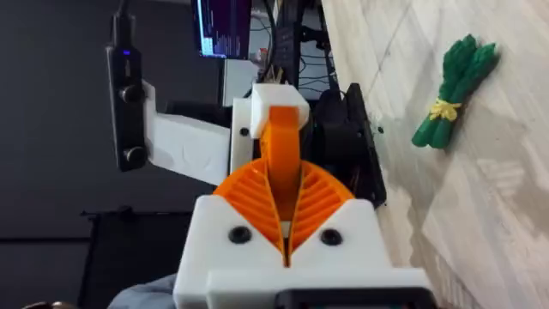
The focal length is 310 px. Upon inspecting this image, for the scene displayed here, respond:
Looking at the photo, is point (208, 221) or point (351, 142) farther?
point (351, 142)

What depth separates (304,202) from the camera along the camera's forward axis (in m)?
0.162

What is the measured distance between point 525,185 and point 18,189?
93.57 inches

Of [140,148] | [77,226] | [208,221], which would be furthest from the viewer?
[77,226]

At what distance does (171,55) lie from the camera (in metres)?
2.331

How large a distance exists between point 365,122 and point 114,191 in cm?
192.2

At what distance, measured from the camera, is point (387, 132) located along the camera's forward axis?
0.404 metres

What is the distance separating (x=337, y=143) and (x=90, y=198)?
196.1 centimetres

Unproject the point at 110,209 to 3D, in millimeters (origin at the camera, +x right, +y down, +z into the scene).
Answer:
(-1032, 364, 1927)

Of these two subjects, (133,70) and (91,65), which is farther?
(91,65)

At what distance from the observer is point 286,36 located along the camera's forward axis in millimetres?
948

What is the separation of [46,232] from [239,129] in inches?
82.15

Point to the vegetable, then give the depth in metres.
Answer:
[453, 90], 0.267 metres

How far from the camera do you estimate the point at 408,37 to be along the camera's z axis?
0.363 m

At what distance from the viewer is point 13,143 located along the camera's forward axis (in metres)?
1.919

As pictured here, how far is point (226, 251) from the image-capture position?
0.129m

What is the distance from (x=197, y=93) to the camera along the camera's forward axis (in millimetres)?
2290

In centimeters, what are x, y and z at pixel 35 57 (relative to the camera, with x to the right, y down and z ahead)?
(-163.1, -61.9, 210.5)
